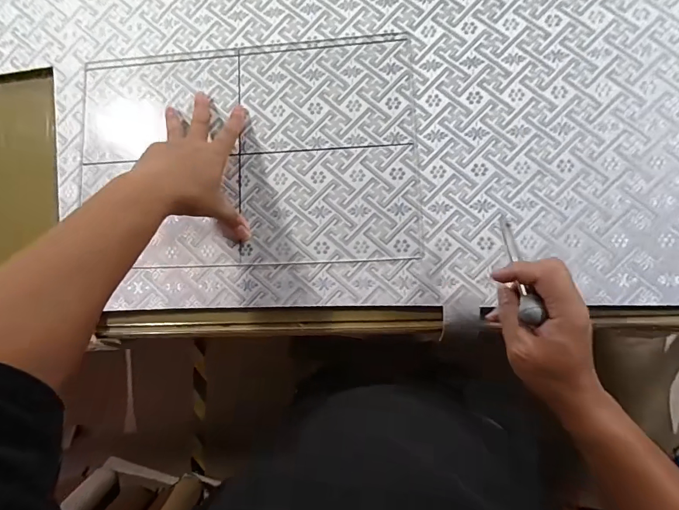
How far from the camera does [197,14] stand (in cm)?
50.5

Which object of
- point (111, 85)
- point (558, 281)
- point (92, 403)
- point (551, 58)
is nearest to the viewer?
point (558, 281)

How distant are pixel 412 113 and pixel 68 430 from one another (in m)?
1.562

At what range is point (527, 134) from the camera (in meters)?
0.443

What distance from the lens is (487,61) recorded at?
453 mm

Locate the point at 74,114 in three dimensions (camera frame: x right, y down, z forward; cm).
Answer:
(-34.6, -18.3, 51.6)

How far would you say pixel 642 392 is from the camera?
1.263m

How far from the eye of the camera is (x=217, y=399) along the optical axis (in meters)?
1.396

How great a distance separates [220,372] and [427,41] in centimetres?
126.6

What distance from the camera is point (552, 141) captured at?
0.440m

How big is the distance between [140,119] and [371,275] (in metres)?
0.350

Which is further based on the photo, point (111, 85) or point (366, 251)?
point (111, 85)

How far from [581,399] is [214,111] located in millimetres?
490

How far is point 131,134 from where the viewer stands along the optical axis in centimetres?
49.8

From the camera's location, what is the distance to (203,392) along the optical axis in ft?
4.637

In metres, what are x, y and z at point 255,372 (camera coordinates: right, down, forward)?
(-0.292, 0.405, 1.366)

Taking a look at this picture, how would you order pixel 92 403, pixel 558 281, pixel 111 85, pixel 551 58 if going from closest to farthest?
pixel 558 281 → pixel 551 58 → pixel 111 85 → pixel 92 403

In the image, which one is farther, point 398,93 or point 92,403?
point 92,403

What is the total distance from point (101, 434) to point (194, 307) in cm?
129.7

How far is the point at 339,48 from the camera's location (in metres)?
0.475

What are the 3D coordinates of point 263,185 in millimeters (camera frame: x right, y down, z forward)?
(-92, -83, 476)

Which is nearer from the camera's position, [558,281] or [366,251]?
[558,281]

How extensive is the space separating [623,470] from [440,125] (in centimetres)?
36.9
